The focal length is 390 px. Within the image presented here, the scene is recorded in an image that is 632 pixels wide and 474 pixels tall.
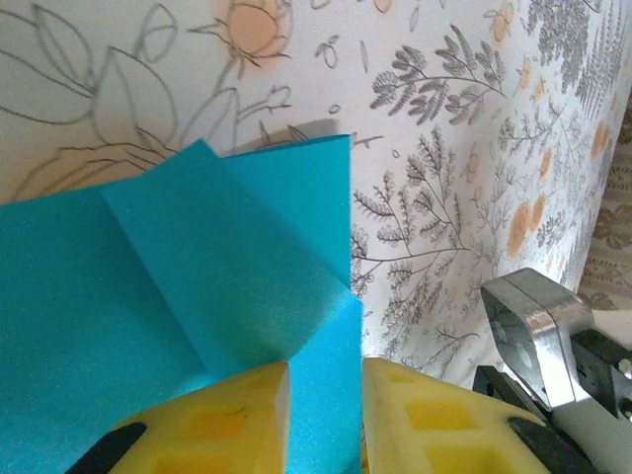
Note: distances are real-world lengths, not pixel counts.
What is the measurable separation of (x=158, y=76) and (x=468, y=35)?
131mm

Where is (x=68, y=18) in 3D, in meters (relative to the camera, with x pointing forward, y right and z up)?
(0.061, -0.040, 0.035)

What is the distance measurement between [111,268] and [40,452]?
0.037 metres

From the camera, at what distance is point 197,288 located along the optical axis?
0.245 ft

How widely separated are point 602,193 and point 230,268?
0.586m

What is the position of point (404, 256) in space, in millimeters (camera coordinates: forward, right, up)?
(158, 35, -8)

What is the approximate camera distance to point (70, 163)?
66 millimetres

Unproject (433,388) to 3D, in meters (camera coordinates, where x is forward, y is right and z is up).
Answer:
(0.074, 0.022, -0.029)

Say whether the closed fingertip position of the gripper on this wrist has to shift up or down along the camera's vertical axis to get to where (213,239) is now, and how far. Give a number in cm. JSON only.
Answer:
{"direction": "up", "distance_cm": 3.4}

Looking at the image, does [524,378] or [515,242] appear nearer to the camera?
[524,378]

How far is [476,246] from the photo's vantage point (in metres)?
0.215

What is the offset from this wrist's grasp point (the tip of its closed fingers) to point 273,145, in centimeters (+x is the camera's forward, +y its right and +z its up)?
(0.1, -1.3, 5.7)

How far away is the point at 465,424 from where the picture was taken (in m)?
0.067

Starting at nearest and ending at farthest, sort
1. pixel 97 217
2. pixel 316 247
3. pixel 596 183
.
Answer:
pixel 97 217, pixel 316 247, pixel 596 183

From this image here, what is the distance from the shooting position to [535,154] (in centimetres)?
25.5

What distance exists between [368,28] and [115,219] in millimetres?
89

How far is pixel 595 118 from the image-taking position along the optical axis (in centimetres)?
36.5

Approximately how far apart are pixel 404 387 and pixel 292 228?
1.59 inches

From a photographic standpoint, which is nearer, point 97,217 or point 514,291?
point 97,217

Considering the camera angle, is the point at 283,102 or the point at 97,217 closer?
the point at 97,217

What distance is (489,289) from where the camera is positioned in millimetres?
165

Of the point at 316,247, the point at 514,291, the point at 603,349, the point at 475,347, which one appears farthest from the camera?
the point at 475,347

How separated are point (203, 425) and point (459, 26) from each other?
15.7 cm

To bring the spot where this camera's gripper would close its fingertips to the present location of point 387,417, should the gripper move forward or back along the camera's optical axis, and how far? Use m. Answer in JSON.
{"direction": "back", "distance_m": 0.027}

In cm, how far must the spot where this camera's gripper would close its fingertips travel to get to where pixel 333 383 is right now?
1.8

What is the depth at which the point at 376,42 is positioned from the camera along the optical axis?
4.52 inches

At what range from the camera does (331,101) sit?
0.107 metres
